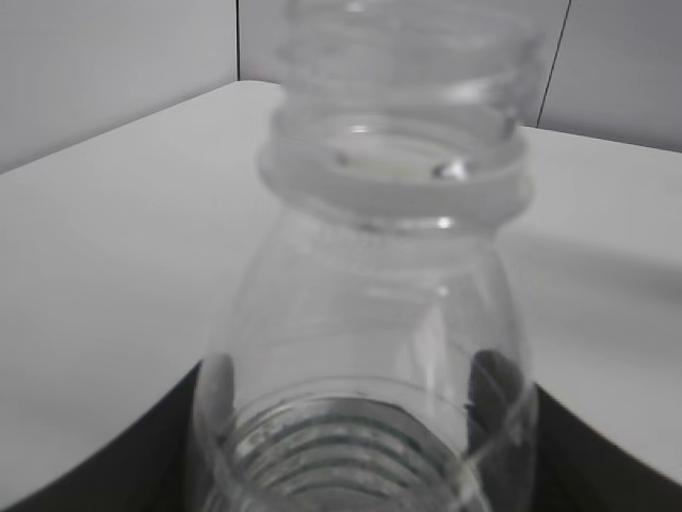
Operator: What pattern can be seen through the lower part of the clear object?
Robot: Curved, ring-like ridges can be seen there.
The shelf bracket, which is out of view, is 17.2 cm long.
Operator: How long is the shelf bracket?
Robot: The shelf bracket is 17.2 cm long.
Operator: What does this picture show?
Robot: A clear, open-topped bottle stands close to the camera between two dark gripper fingers, with a plain white surface and grey walls or panels behind it.
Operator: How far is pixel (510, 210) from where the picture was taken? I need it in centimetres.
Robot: 43.0 centimetres
